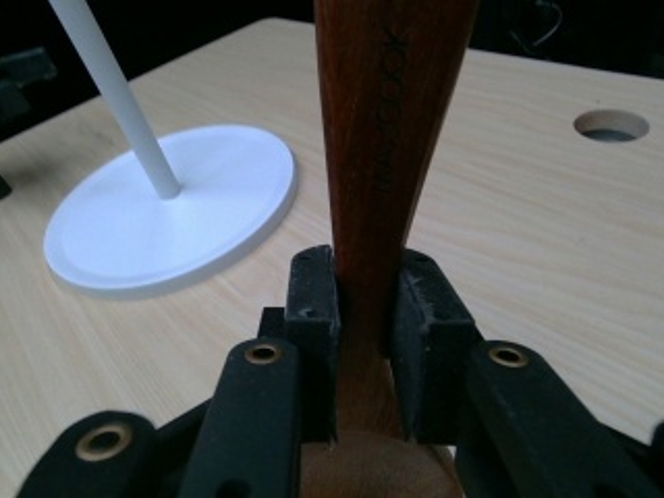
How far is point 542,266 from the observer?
0.265 meters

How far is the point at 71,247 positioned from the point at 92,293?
54 millimetres

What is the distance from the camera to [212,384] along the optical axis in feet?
0.797

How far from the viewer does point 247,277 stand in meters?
0.299

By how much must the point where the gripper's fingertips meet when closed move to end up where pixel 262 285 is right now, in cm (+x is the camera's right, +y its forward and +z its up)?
(-5.0, 17.8, -1.7)

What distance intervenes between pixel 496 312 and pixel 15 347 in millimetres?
301

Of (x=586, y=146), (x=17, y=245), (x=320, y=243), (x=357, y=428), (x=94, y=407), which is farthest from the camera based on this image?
(x=17, y=245)

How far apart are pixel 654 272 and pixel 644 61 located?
4.017ft

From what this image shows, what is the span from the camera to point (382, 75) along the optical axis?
6.1 centimetres

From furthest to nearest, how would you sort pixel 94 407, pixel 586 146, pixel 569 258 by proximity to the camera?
pixel 586 146
pixel 569 258
pixel 94 407

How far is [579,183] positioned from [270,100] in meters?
0.315

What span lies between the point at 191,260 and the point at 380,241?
9.64 inches

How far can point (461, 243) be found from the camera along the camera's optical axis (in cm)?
28.9

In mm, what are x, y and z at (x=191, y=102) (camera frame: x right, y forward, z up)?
(-164, 521, 171)

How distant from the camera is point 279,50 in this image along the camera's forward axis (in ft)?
1.934

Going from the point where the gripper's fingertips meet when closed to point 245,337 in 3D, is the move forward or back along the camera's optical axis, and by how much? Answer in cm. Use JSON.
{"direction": "forward", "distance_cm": 15.0}

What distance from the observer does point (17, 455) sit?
23.0 cm

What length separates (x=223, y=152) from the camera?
402 millimetres

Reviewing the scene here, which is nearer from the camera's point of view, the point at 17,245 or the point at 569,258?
the point at 569,258

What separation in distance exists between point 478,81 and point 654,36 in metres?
1.021

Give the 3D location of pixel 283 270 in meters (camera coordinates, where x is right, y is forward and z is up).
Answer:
(-0.032, 0.297, -0.014)

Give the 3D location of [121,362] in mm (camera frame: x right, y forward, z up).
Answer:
(-126, 264, -68)

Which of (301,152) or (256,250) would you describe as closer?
(256,250)

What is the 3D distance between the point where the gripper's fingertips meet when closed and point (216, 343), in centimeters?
17.3

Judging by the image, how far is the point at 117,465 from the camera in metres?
0.051

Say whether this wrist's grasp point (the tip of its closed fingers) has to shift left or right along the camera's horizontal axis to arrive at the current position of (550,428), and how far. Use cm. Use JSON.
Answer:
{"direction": "right", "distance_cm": 2.2}
